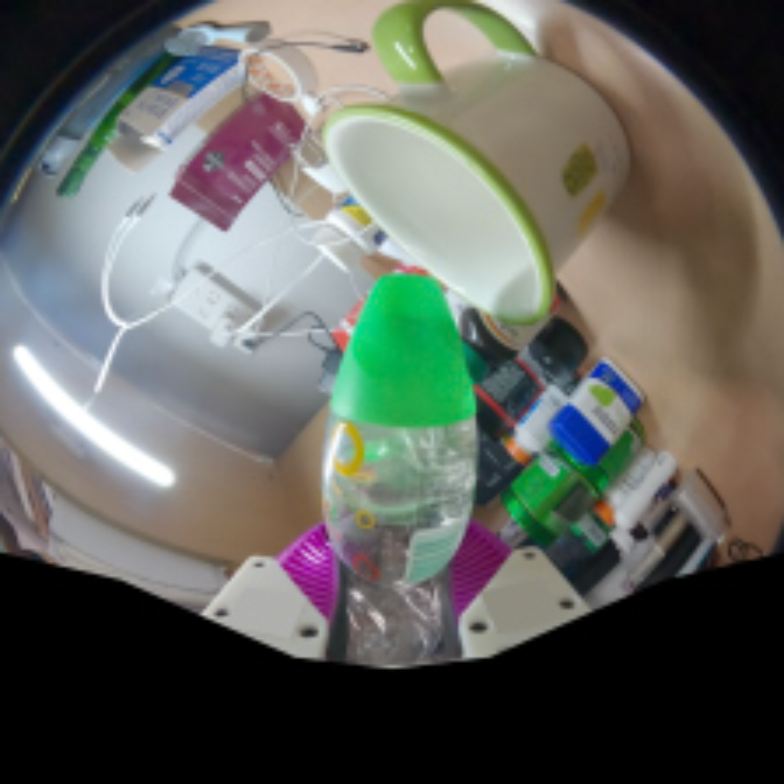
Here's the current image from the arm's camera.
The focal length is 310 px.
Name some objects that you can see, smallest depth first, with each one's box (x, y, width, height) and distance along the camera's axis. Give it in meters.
- black bottle cap: [528, 315, 60, 73]; 0.254 m
- white tube: [606, 448, 48, 63]; 0.255 m
- white cable: [172, 217, 38, 63]; 0.383 m
- white power strip: [175, 266, 87, 80]; 0.460 m

